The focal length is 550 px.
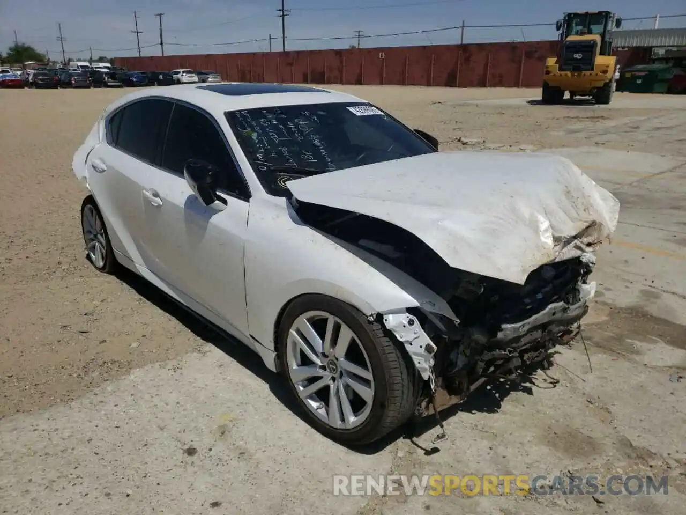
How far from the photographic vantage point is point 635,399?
3188 mm

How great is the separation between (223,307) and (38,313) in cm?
187

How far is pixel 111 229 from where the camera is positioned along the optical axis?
14.5ft

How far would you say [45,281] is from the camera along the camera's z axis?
4801 millimetres

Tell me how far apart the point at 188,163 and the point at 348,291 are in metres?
1.30

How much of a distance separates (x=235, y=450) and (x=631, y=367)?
2521mm

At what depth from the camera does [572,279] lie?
116 inches

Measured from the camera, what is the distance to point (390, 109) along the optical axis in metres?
20.9

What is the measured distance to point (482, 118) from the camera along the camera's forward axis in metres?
17.4

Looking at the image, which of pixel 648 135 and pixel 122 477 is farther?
pixel 648 135

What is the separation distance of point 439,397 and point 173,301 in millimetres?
2081

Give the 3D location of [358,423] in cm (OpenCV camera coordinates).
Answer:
(7, 80, 267)

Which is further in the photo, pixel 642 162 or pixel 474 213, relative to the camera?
pixel 642 162

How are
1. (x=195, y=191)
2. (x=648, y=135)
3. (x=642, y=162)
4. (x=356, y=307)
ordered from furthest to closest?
(x=648, y=135)
(x=642, y=162)
(x=195, y=191)
(x=356, y=307)

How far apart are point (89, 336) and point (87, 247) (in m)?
1.45

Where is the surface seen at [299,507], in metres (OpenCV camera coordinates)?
(-0.19, 1.10, 2.43)

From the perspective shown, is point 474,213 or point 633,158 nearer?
point 474,213

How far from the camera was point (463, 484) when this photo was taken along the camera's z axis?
256 cm

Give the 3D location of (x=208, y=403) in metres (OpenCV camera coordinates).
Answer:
(-0.77, 0.83, 3.13)

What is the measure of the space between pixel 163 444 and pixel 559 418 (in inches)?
83.2

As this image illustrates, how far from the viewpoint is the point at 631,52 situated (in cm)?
3475

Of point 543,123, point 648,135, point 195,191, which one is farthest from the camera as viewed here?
point 543,123

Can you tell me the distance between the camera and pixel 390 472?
2633 millimetres
